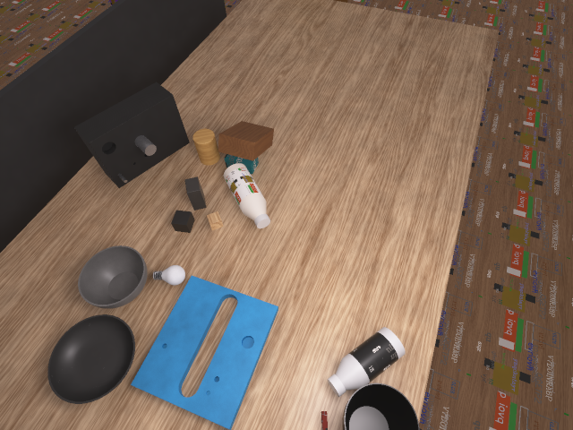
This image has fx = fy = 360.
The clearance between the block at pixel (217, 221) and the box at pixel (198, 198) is 3.6 centimeters.
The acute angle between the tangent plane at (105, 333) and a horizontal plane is 30 deg.
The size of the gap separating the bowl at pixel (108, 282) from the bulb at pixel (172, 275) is 0.9 centimeters.
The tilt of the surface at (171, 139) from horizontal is 90 deg.
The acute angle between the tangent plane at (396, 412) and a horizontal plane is 78 deg.
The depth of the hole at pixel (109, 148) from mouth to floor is 1.5 centimeters.
